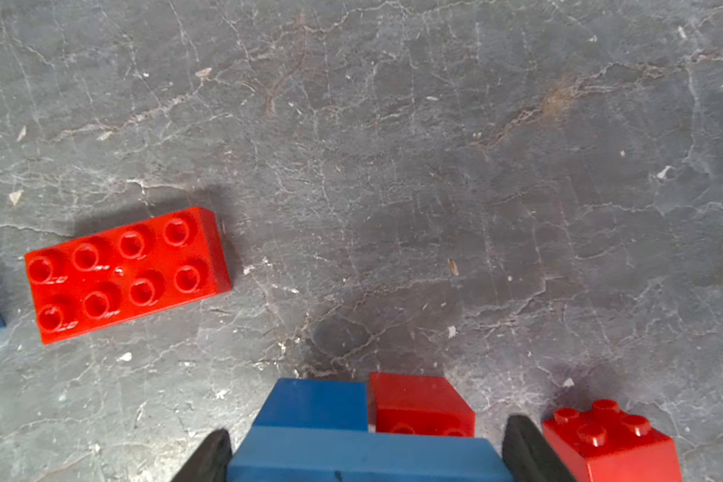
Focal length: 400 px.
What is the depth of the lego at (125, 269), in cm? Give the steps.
Real size ≈ 3.1 cm
Endpoints: (114, 229), (139, 317)
Size in the image = √((139 - 114)² + (317 - 229)²) = 91 px
Depth = focal length · real size / size in the image = 400 · 3.1 / 91 = 13.6 cm
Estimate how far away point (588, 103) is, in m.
0.174
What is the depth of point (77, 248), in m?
0.140
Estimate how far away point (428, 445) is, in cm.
9.5
